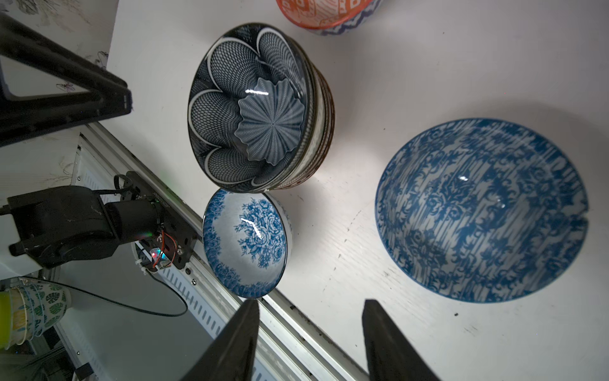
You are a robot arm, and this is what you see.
How much should the hand move in the plane at right angles to the fingers to point right at the blue patterned bowl @ x=258, y=114 in cm? Tell me briefly.
Answer:
Move 4.6 cm to the left and 5.7 cm up.
Please tell me the depth of the blue-white patterned bowl @ x=483, y=200 as seen from the camera. In cm, please. Tell me briefly.
Answer:
Estimated at 17.7 cm.
What would it take, sideways and vertically, for the arm to point at the blue-white patterned bowl @ x=483, y=200 in cm? Answer in a sentence.
Answer:
14.6 cm to the right and 0.1 cm up should do it.
The blue patterned bowl @ x=258, y=114: still ahead of the fingertips after they advance 7 cm in the direction they face? (yes/no)
Answer:
yes
